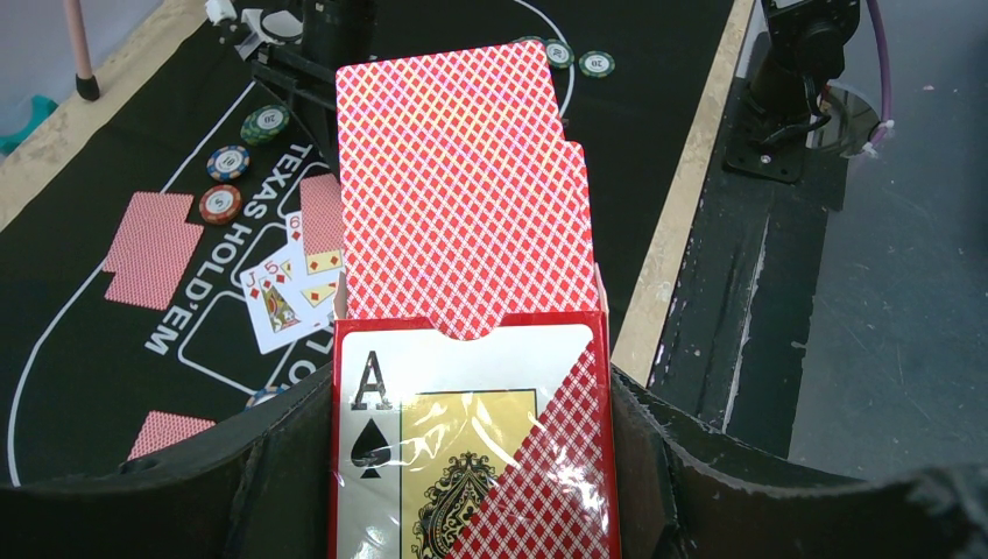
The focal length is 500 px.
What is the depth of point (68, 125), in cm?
54.8
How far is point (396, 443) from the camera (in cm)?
10.9
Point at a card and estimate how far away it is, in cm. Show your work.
Location: (444, 401)
Edges: (461, 342), (465, 526)
Span in the image = √((465 − 461)² + (526 − 342)²) = 184 px
Real span ≈ 3.9 cm
Distance = focal length × real span / span in the image = 500 × 3.9 / 184 = 10.6 cm
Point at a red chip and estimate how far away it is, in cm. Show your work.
Location: (220, 203)
Edges: (202, 214), (241, 194)
Span in the image = √((241 − 202)² + (214 − 194)²) = 44 px
Real span ≈ 4.0 cm
Distance = focal length × real span / span in the image = 500 × 4.0 / 44 = 45.5 cm
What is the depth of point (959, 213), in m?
0.454
